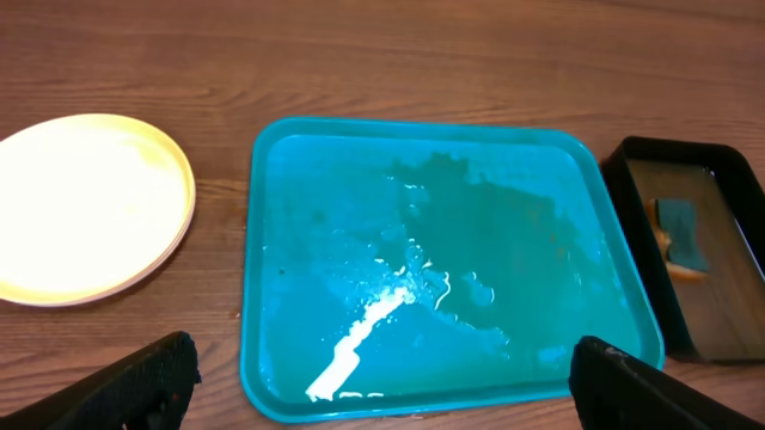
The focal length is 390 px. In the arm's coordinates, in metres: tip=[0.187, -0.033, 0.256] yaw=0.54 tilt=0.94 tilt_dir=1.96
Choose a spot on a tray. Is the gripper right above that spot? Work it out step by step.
Tray: pixel (300, 240)
Going straight down, the gripper lands at: (319, 392)
Gap right in the picture ≈ -0.029 m
Gap up in the picture ≈ 0.136 m
Picture right, in the arm's axes = (cos(yaw), sin(yaw)) = (cos(0.54), sin(0.54)) = (0.858, 0.514)
Picture up, in the arm's axes = (-sin(yaw), cos(yaw)) = (-0.514, 0.858)
Move = gap right × picture right + gap up × picture up = -0.029 × (0.858, 0.514) + 0.136 × (-0.514, 0.858) = (-0.095, 0.102) m
New position = tip + move = (0.187, -0.033) + (-0.095, 0.102) = (0.092, 0.069) m
Length of the move = √((-0.095)² + 0.102²) = 0.139 m
Lined up (within 0.02 m)? 0.139 ≥ 0.02, so no
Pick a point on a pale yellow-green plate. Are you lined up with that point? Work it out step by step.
Pale yellow-green plate: pixel (90, 208)
Going straight down, the gripper lands at: (319, 392)
Gap right in the picture ≈ -0.221 m
Gap up in the picture ≈ 0.151 m
Picture right, in the arm's axes = (cos(yaw), sin(yaw)) = (cos(0.54), sin(0.54)) = (0.858, 0.514)
Picture up, in the arm's axes = (-sin(yaw), cos(yaw)) = (-0.514, 0.858)
Move = gap right × picture right + gap up × picture up = -0.221 × (0.858, 0.514) + 0.151 × (-0.514, 0.858) = (-0.267, 0.016) m
New position = tip + move = (0.187, -0.033) + (-0.267, 0.016) = (-0.080, -0.017) m
Length of the move = √((-0.267)² + 0.016²) = 0.267 m
Lined up (within 0.02 m)? 0.267 ≥ 0.02, so no
